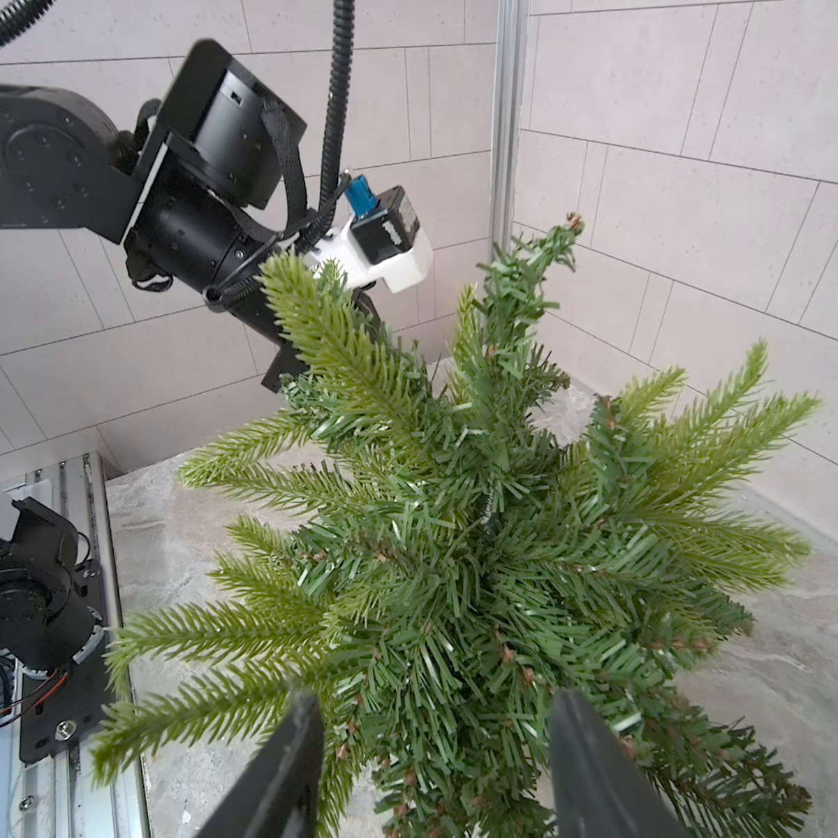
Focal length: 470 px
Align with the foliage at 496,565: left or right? Right, I think.
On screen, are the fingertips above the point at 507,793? Yes.
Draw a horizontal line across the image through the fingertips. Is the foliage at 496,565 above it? Yes.
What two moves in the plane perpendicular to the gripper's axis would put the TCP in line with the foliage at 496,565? It's 25mm right and 49mm down in the gripper's frame.
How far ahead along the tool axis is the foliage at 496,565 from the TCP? 100mm in the pointing direction.
